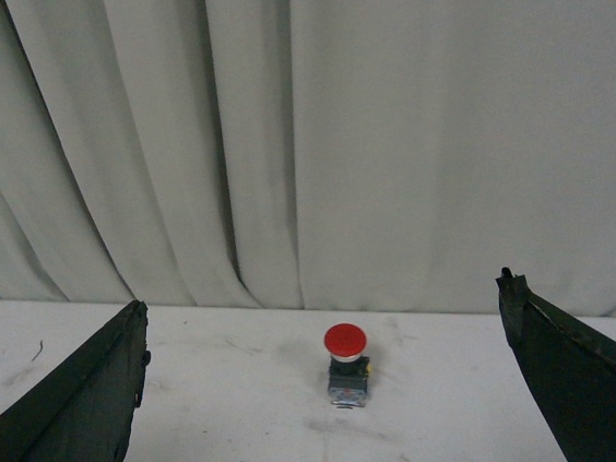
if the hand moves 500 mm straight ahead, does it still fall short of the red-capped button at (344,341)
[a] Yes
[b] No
b
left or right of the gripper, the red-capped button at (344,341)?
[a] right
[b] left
a
